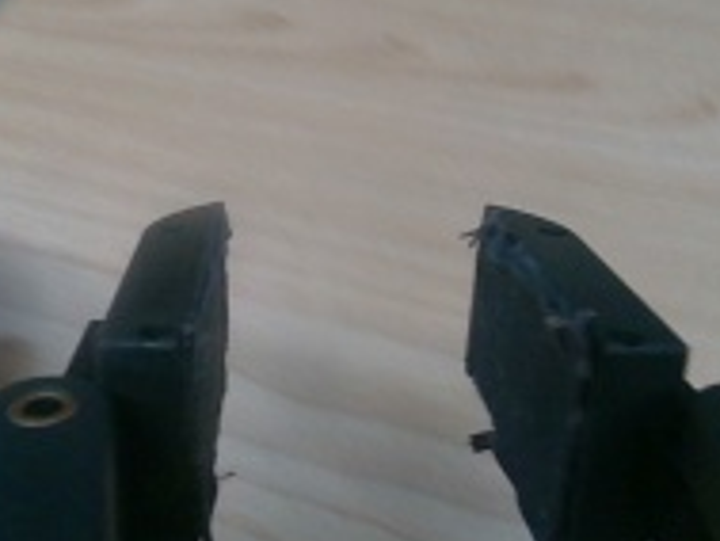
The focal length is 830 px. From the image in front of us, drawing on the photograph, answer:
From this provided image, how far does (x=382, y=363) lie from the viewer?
0.568 feet

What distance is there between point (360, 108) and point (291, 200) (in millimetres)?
36

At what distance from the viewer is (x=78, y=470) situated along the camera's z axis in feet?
0.203

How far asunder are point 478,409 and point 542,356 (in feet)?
0.293

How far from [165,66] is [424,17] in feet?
0.252

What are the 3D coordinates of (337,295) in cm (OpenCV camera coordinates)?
(-0.6, 0.5, 18.2)

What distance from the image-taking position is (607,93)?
0.228 metres

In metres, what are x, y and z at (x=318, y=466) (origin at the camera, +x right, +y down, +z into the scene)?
(-0.008, 0.037, 0.159)

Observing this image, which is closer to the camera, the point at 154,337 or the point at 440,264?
the point at 154,337

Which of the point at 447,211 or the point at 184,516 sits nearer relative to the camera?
the point at 184,516

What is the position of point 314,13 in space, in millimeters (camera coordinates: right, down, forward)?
(-14, -75, 240)

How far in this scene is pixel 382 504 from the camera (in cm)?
15.6

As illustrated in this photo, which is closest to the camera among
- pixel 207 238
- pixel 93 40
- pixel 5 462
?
pixel 5 462

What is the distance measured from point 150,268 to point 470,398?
0.324ft

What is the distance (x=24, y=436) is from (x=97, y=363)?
0.036ft

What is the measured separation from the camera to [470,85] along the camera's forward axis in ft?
0.741

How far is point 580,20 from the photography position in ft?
0.807

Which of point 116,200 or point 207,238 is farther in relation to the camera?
point 116,200

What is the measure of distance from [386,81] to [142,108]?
0.066 meters

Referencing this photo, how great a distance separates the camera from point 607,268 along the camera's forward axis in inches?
3.50

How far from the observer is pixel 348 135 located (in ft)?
0.694

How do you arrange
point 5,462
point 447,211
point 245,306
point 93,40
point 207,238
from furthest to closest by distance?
1. point 93,40
2. point 447,211
3. point 245,306
4. point 207,238
5. point 5,462

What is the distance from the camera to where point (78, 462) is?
0.063 metres
